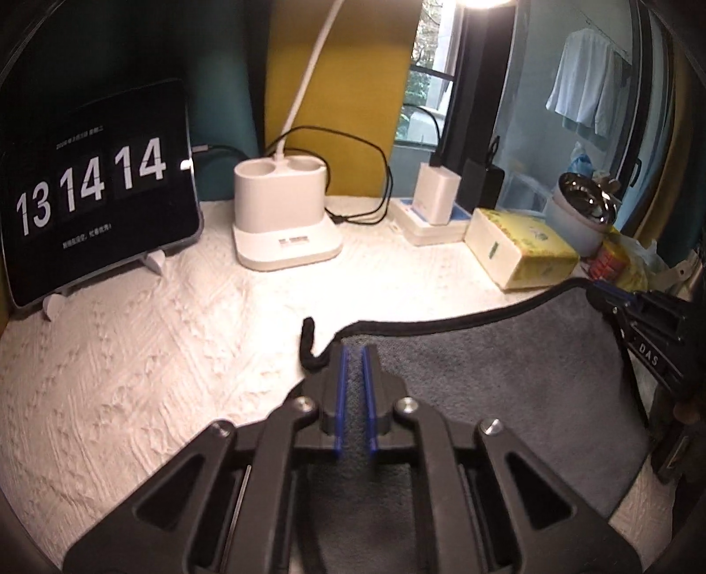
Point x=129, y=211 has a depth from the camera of 0.183 meters.
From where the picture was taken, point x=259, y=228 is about 0.244 meters away.
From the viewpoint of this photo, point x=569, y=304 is 0.186 meters away.
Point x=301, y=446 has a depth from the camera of 0.065 meters.
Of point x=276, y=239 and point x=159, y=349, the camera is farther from point x=276, y=239.
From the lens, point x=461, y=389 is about 0.135 meters away.
